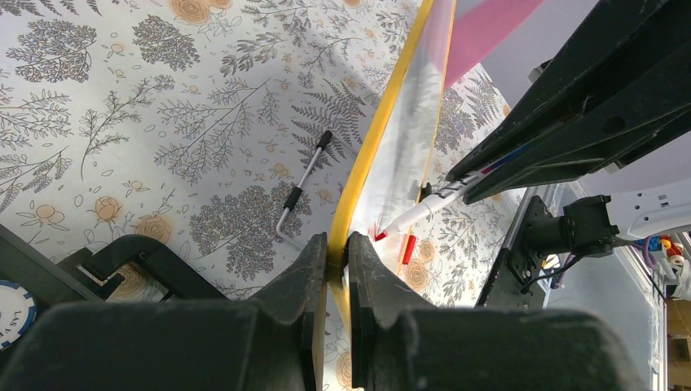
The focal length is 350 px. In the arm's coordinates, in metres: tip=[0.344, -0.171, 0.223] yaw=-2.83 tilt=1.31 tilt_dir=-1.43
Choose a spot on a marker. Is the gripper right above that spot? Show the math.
Marker: pixel (450, 193)
Going straight down, the gripper lands at: (216, 295)
Gap right in the picture ≈ 0.072 m
Gap up in the picture ≈ 0.040 m
Picture right, in the arm's axes = (cos(yaw), sin(yaw)) = (cos(-2.83), sin(-2.83)) = (-0.952, -0.307)
Picture up, in the arm's axes = (-sin(yaw), cos(yaw)) = (0.307, -0.952)
Move = gap right · picture right + gap up · picture up = 0.072 · (-0.952, -0.307) + 0.040 · (0.307, -0.952) = (-0.056, -0.060) m
New position = tip + move = (0.344, -0.171) + (-0.056, -0.060) = (0.288, -0.231) m
Length of the move = √((-0.056)² + (-0.060)²) = 0.082 m
Lined up (within 0.02 m)? 0.082 ≥ 0.02, so no
